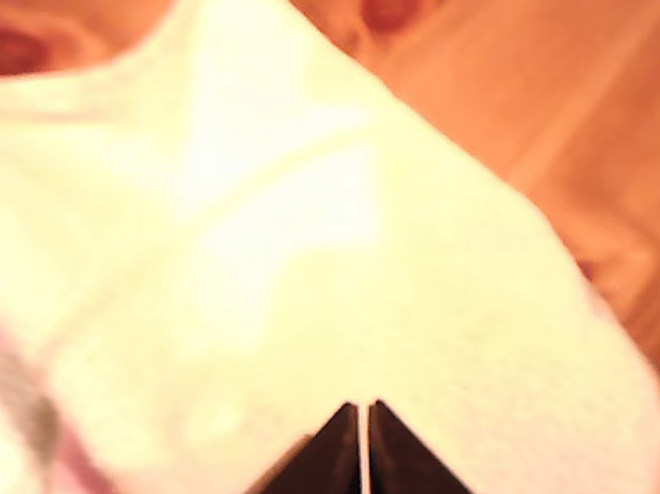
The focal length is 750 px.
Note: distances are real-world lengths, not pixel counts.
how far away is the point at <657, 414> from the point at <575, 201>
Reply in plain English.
Roughly 5.6 cm in a straight line.
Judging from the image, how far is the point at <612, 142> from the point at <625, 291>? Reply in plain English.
Around 4.2 cm, point to point.
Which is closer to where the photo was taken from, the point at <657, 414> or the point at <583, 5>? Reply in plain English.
The point at <657, 414>.
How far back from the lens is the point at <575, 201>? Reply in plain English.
The camera is 19.5 cm from the point at <575, 201>.
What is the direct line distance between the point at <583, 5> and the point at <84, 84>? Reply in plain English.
approx 14.0 cm
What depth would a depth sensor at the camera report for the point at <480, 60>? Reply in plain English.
20.3 cm or so.
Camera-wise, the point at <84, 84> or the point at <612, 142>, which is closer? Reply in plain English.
It's the point at <84, 84>.
